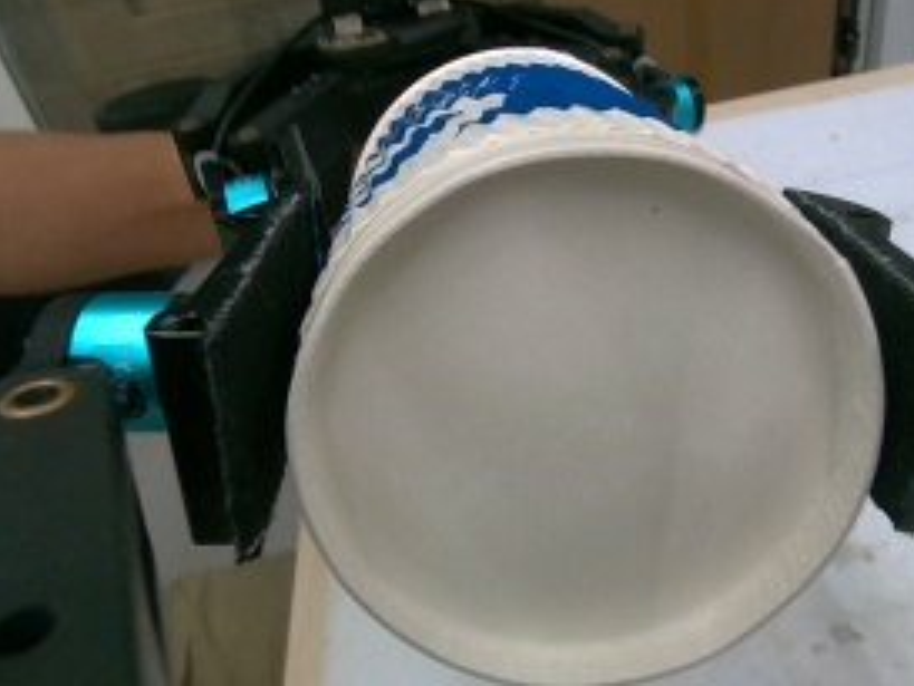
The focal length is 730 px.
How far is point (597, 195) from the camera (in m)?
0.068
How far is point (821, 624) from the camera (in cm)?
22.2
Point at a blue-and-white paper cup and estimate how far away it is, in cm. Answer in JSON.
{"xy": [584, 409], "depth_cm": 7.4}
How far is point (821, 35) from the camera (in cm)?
187.6
